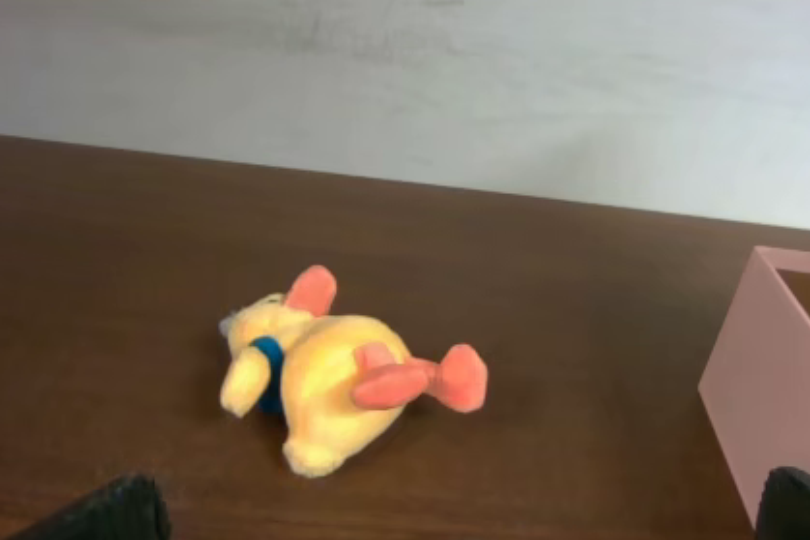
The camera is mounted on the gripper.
Were the yellow-orange plush toy dragged directly away from the gripper, would it drift left or right in this view?
1. left
2. right

1. left

Fill the blank with right or left so the sentence is incorrect for the camera view: 'The gripper is not to the ___ of the yellow-orange plush toy.'
1. left
2. right

2. right

